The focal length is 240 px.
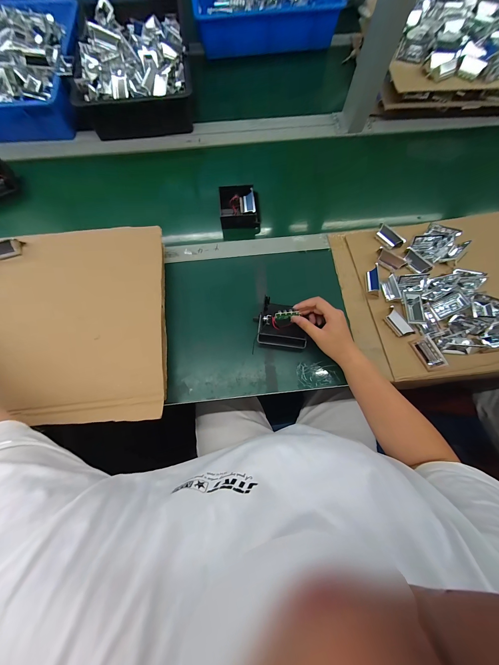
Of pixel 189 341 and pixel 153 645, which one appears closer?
pixel 153 645

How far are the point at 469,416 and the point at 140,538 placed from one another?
3.500ft

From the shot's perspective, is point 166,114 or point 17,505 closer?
point 17,505

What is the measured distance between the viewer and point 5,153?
701 mm

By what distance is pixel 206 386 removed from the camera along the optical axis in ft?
1.512

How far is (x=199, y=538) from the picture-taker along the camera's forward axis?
20.7 centimetres

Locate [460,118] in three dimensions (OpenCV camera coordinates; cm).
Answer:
(62.0, -62.9, 72.1)

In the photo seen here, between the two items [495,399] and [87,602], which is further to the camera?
[495,399]

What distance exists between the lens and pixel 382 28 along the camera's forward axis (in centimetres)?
50.0

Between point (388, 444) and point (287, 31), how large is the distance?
3.659 ft

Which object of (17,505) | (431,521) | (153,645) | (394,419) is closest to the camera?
(153,645)

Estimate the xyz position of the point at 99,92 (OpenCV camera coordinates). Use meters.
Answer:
(-0.353, -0.565, 0.576)

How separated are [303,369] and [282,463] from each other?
7.75 inches

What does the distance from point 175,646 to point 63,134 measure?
94.5 centimetres

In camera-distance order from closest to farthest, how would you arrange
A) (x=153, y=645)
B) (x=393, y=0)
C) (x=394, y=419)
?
(x=153, y=645) < (x=394, y=419) < (x=393, y=0)

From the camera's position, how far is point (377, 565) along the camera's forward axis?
0.646ft

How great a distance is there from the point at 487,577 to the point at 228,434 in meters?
0.462

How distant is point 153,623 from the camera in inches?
6.09

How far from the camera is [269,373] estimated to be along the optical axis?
46.5 cm

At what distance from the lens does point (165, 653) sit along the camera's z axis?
0.481ft

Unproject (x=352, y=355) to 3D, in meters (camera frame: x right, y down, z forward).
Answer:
(0.173, 0.039, 0.412)

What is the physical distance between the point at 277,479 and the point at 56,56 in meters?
1.021

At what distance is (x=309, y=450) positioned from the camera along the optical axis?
0.315 metres
